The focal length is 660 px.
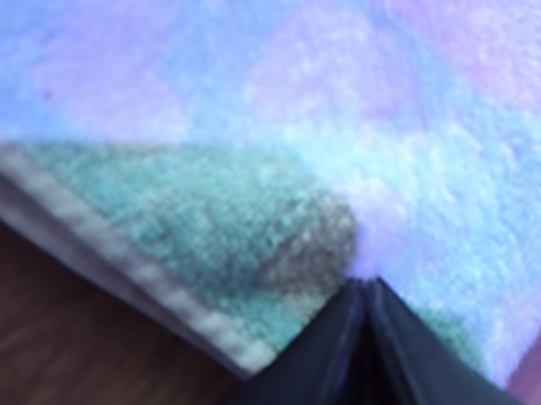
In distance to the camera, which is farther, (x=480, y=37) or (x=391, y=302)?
(x=480, y=37)

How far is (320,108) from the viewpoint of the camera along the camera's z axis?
144 mm

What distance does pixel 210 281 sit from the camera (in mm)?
131

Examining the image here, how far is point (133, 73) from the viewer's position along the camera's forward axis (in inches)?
5.61

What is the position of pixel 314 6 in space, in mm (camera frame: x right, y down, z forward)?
(10, -45, 150)

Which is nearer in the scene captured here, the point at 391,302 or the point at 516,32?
the point at 391,302

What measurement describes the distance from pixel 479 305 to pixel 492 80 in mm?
52

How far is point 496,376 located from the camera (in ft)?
0.432

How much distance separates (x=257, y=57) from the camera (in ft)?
0.478

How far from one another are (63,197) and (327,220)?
0.052 m

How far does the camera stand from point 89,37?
144 mm

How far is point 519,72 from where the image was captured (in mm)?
149

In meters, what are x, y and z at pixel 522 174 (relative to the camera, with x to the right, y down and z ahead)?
(0.056, -0.006, 0.142)

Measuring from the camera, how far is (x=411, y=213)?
0.137m

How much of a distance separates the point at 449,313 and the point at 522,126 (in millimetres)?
47

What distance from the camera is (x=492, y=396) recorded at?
0.280 ft

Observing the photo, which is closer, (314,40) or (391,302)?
(391,302)

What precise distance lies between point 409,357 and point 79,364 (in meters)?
0.064

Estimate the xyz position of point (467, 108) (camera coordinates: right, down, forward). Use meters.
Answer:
(0.045, -0.021, 0.146)

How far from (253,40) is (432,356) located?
82mm

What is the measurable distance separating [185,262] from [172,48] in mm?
47
